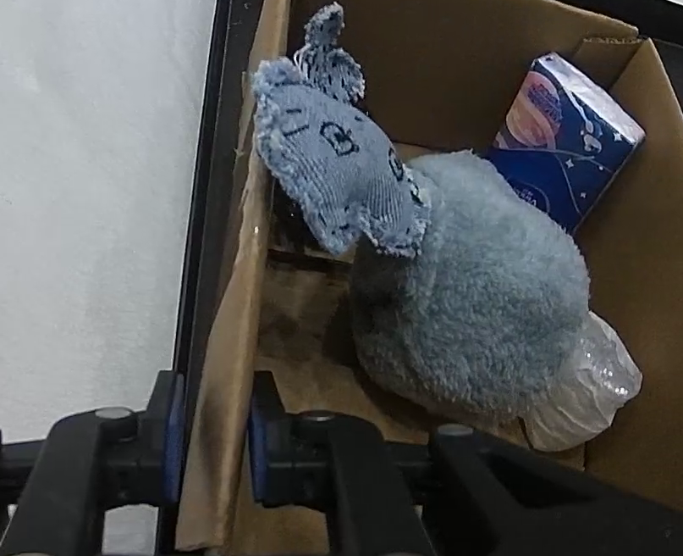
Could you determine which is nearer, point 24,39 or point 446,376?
point 446,376

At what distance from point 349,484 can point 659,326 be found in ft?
0.497

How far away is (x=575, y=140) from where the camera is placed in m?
0.211

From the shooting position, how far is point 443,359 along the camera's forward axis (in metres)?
0.168

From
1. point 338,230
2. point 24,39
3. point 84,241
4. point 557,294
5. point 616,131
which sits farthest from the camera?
point 24,39

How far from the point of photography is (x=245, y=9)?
300mm

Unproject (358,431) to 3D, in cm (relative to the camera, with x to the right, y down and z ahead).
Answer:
(0.3, 2.5, 10.1)

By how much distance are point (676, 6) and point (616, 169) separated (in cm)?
22.0

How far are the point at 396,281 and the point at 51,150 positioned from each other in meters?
0.169

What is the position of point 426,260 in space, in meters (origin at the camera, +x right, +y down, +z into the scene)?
(0.023, -0.004, 0.168)

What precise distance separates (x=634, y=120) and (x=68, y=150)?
232 millimetres

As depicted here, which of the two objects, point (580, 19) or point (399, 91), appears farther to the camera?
point (399, 91)

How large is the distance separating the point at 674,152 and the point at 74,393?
0.225m

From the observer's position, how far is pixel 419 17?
0.209 metres

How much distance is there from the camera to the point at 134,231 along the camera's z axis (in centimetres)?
24.0

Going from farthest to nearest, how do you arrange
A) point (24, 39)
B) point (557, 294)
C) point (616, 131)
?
point (24, 39) → point (616, 131) → point (557, 294)

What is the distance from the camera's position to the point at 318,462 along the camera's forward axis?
97mm

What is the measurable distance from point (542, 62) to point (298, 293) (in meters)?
0.122

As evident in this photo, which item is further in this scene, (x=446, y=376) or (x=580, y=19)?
(x=580, y=19)

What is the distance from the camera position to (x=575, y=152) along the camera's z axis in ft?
0.697

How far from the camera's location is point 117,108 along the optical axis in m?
0.266

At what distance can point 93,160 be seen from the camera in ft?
0.824

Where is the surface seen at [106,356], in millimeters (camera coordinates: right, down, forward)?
(-84, 29, 215)
